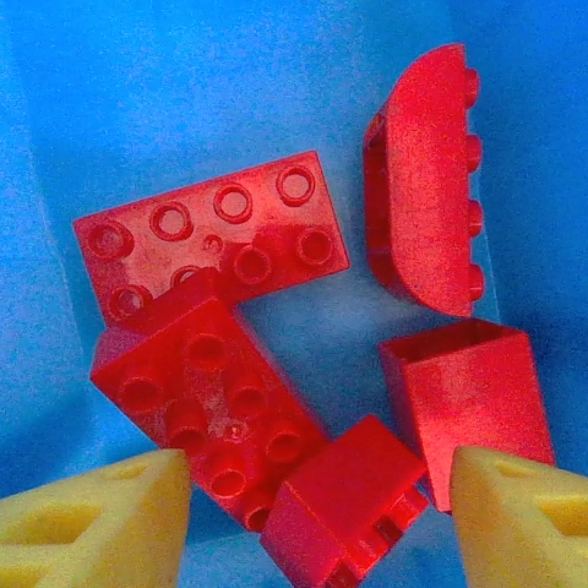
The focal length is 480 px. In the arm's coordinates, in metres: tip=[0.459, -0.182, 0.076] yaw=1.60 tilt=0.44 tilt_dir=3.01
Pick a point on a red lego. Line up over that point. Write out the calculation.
Red lego: pixel (420, 158)
Where the gripper would land: (311, 440)
Offset right in the image ≈ 0.025 m
Offset up in the image ≈ 0.066 m
Image right, in the arm's axes = (cos(yaw), sin(yaw)) = (cos(1.60), sin(1.60)) = (-0.029, 1.000)
Image up, in the arm's axes = (-sin(yaw), cos(yaw)) = (-1.000, -0.029)
Move = offset right × image right + offset up × image up = 0.025 × (-0.029, 1.000) + 0.066 × (-1.000, -0.029) = (-0.067, 0.023) m
New position = tip + move = (0.459, -0.182) + (-0.067, 0.023) = (0.392, -0.159) m
Distance to move = √((-0.067)² + 0.023²) = 0.071 m
Already lined up (within 0.02 m)? 0.071 ≥ 0.02, so no
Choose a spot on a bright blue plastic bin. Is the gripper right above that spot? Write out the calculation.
Bright blue plastic bin: pixel (61, 110)
Where the gripper would land: (311, 440)
Offset right in the image ≈ -0.069 m
Offset up in the image ≈ 0.086 m
Image right, in the arm's axes = (cos(yaw), sin(yaw)) = (cos(1.60), sin(1.60)) = (-0.029, 1.000)
Image up, in the arm's axes = (-sin(yaw), cos(yaw)) = (-1.000, -0.029)
Move = offset right × image right + offset up × image up = -0.069 × (-0.029, 1.000) + 0.086 × (-1.000, -0.029) = (-0.084, -0.071) m
New position = tip + move = (0.459, -0.182) + (-0.084, -0.071) = (0.375, -0.253) m
Distance to move = √((-0.084)² + (-0.071)²) = 0.110 m
Lined up (within 0.02 m)? 0.110 ≥ 0.02, so no
